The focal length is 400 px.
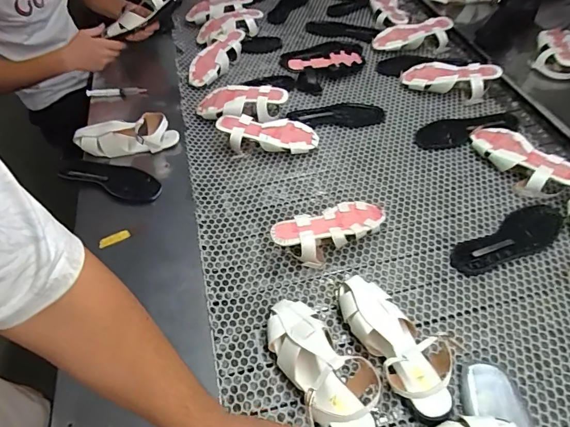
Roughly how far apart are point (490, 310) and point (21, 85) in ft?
4.789

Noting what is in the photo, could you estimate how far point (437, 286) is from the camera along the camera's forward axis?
744 millimetres

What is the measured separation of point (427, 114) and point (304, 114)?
32.8cm

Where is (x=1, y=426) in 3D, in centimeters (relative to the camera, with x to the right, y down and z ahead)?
(-35.5, 26.6, 50.6)

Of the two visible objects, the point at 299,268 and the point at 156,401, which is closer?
the point at 156,401

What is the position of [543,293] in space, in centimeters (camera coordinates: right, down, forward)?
(46.4, 14.3, 72.7)

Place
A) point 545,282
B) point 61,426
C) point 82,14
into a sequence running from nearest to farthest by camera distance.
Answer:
1. point 61,426
2. point 545,282
3. point 82,14

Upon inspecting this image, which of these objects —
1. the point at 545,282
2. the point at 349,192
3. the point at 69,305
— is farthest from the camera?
the point at 349,192

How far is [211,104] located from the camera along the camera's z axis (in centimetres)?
107.7

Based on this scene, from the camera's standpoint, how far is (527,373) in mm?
642

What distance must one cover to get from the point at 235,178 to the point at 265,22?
2.618 ft

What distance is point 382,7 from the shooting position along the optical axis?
1.407 m

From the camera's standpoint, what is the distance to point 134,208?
0.865m

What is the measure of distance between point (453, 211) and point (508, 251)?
135mm

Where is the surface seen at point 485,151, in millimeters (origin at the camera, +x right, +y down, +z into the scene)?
(461, -143, 933)

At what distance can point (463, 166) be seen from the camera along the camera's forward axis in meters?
0.945

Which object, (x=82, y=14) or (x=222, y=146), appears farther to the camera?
(x=82, y=14)

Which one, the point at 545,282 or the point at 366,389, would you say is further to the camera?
the point at 545,282

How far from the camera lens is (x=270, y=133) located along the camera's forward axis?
0.960m

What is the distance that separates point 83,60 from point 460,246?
1143 millimetres

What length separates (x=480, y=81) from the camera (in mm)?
1074

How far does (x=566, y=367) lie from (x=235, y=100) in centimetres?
88.3

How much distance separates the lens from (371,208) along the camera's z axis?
0.822 m
